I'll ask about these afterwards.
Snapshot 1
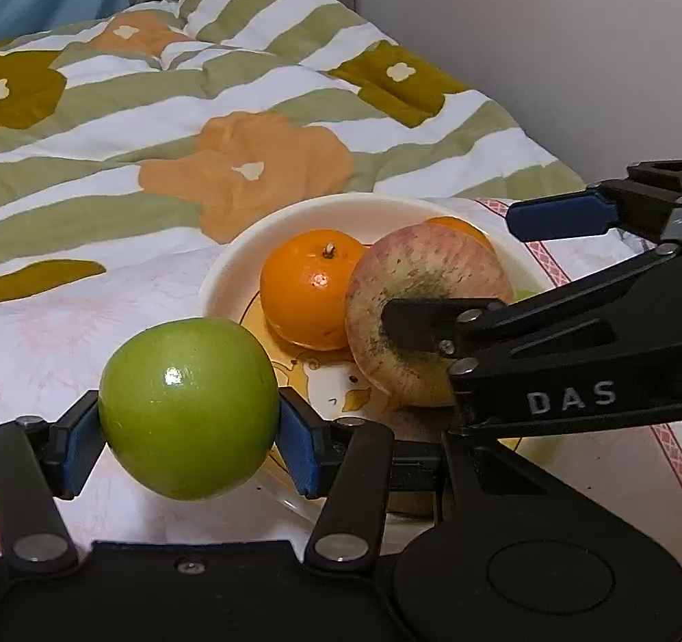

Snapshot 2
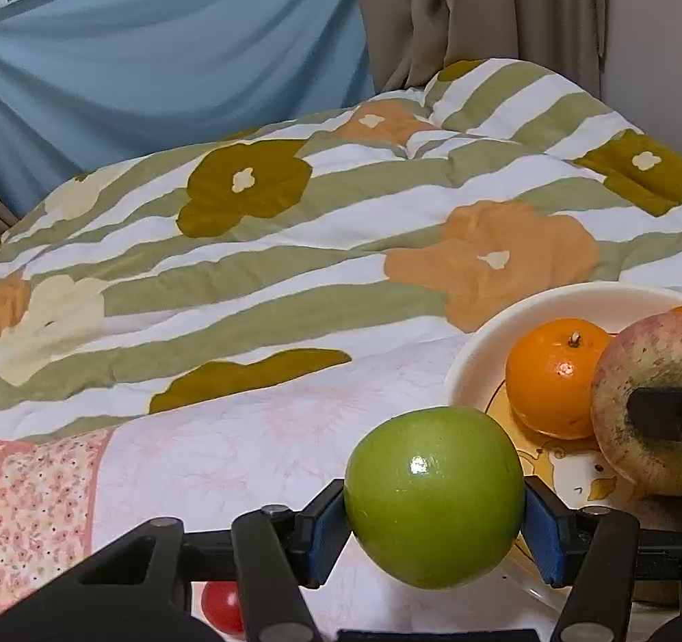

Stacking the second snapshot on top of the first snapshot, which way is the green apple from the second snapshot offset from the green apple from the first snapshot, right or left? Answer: right
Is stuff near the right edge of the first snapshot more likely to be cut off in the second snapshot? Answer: yes
